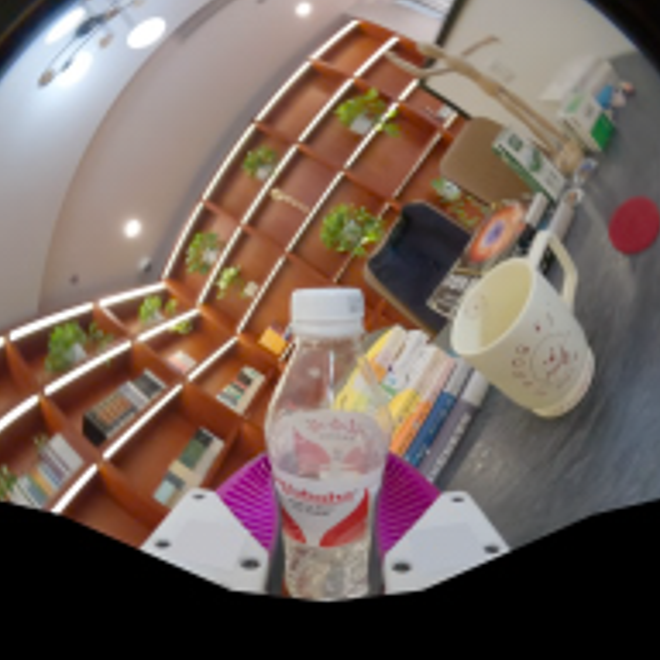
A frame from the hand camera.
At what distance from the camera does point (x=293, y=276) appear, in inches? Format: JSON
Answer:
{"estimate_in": 98}
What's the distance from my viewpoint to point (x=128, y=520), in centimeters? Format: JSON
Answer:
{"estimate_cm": 91}
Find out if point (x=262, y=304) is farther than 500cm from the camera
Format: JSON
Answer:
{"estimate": false}
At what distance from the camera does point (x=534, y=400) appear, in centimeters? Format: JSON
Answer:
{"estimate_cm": 18}
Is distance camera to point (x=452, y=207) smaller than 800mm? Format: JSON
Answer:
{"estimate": false}
